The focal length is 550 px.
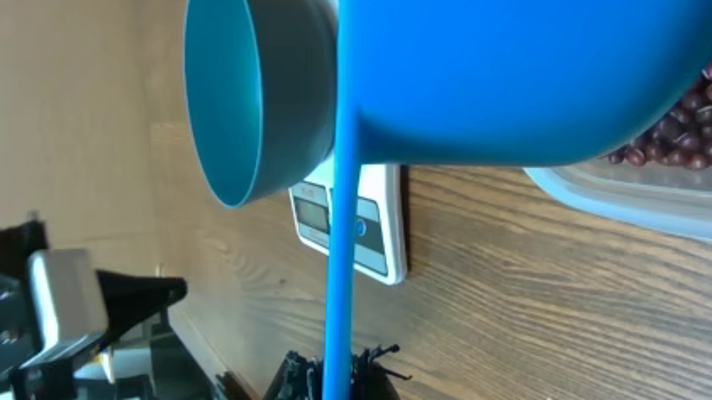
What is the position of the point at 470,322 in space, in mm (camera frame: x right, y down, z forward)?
(69, 75, 338)

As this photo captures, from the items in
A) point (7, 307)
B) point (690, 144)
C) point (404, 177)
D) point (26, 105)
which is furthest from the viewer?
point (26, 105)

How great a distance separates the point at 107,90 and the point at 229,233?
455 millimetres

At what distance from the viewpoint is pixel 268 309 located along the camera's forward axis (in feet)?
2.07

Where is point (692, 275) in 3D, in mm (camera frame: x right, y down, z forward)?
(133, 30, 219)

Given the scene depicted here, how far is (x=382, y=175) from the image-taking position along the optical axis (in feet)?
1.19

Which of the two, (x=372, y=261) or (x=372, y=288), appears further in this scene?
(x=372, y=288)

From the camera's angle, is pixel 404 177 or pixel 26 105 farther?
pixel 26 105

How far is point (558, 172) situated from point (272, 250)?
454 millimetres

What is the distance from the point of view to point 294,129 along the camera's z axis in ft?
1.06

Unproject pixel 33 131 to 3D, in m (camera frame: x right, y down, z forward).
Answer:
(-0.553, -0.117, 0.924)

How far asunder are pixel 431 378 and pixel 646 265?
188mm

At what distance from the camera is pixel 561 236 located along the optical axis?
27.1 centimetres

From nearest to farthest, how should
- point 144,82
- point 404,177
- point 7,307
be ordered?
point 7,307, point 404,177, point 144,82

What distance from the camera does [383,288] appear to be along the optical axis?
0.42 metres

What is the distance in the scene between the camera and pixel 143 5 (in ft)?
3.22

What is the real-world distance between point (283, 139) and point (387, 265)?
11.7 centimetres

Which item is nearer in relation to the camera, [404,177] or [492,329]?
[492,329]

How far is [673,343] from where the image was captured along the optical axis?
0.752ft

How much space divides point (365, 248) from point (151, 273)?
804 millimetres

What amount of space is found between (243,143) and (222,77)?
0.06 m

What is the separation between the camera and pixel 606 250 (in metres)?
0.25

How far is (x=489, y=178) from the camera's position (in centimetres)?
30.8
